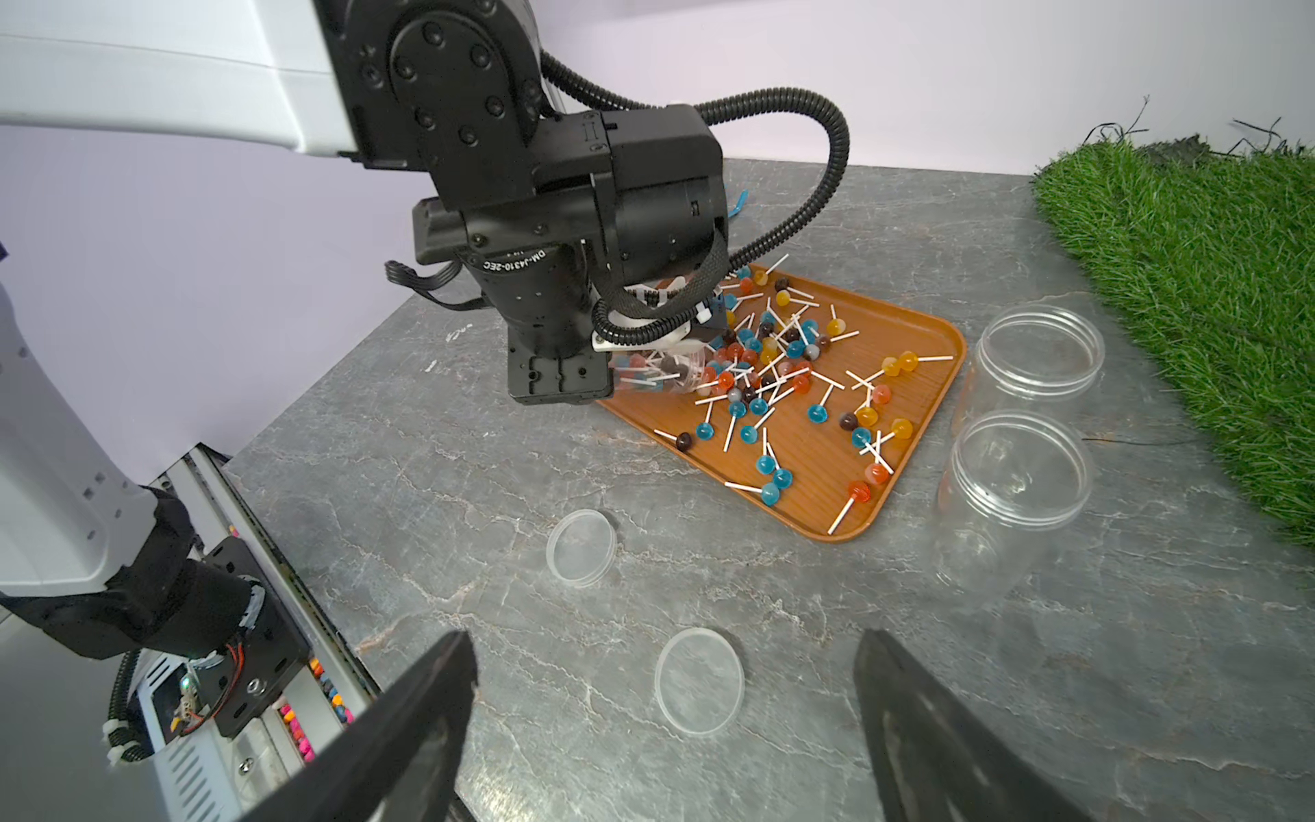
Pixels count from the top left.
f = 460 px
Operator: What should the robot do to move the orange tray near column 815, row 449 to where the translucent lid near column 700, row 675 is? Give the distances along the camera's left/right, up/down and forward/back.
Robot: 0.097 m to the left, 0.127 m down, 0.071 m back.
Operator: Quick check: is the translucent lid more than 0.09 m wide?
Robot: No.
